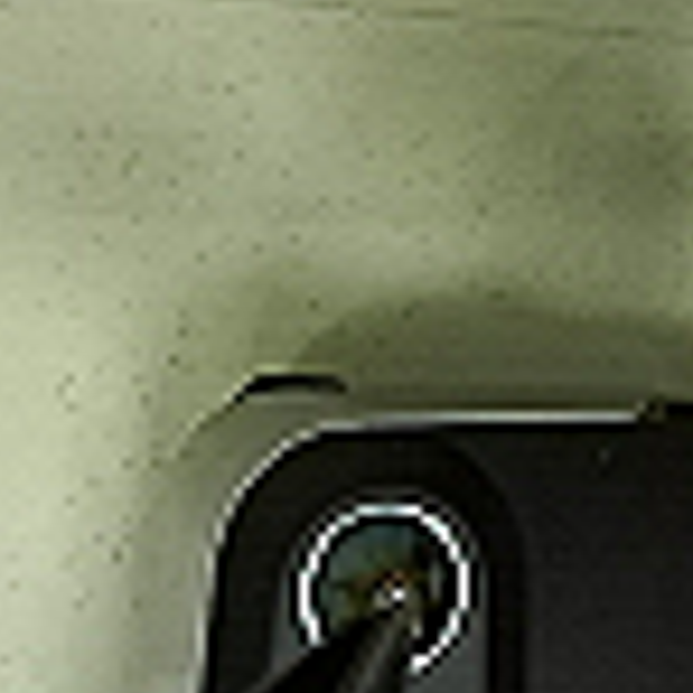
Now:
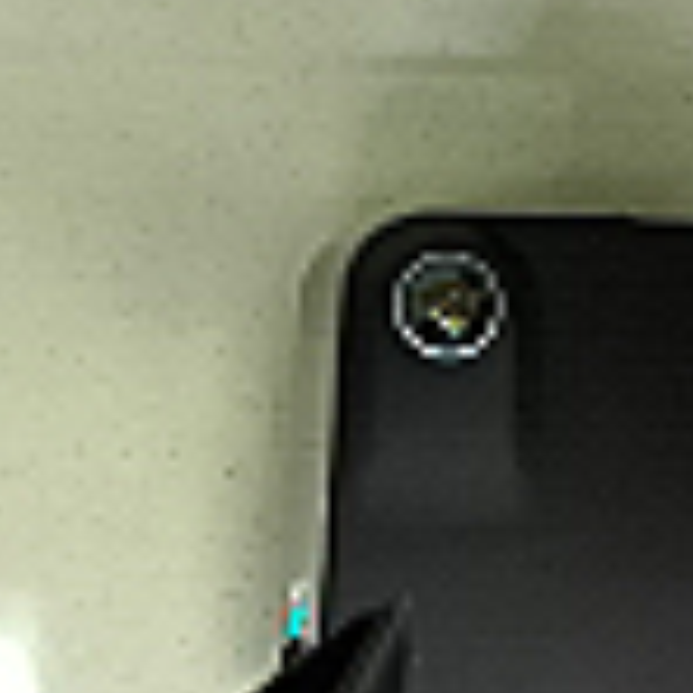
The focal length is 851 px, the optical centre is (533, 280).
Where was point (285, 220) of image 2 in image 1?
[157, 339]
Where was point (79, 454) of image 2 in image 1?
out of view
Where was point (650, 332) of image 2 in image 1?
[687, 604]
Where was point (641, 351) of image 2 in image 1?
[674, 636]
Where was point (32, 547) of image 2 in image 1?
out of view
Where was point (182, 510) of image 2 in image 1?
out of view
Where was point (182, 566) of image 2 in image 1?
out of view
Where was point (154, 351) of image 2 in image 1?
out of view
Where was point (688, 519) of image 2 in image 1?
out of view
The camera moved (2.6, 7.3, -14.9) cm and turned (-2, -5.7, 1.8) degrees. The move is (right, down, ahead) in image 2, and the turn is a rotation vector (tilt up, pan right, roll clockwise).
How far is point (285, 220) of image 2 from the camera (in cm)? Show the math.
Same point in image 1: (157, 339)
Lens distortion: small
With the camera's turn undone = (157, 339) rotated by (2, 5.7, -1.8) degrees = (256, 318)
Disparity in y = 318 - 220 = 98 px
Pixels from centre = 318 - 280 = 38 px
Depth = (focal length * move down - pixels from centre * move ahead) / disparity = (851 * 7.3 - 38 * (-14.9)) / 98 = (6212.3 - (-566.2)) / 98 = 6778.5 / 98 = 69.2 cm
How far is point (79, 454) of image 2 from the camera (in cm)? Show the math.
Same point in image 1: out of view, so can't triangulate
Depth by eye ~ 63.8 cm
